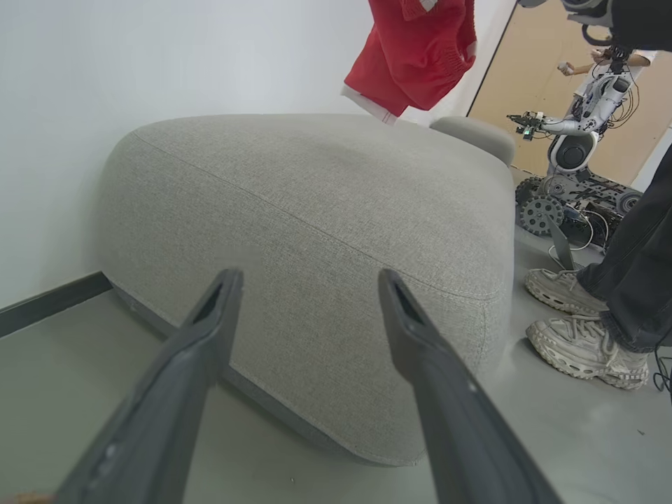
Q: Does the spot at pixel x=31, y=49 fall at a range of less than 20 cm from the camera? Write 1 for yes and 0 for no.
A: 0
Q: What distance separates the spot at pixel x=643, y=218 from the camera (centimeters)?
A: From where the picture was taken, the spot at pixel x=643, y=218 is about 80.6 cm away.
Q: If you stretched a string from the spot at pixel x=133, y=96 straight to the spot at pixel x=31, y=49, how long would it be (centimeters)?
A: Straight-line distance, the spot at pixel x=133, y=96 to the spot at pixel x=31, y=49: 13.8 cm.
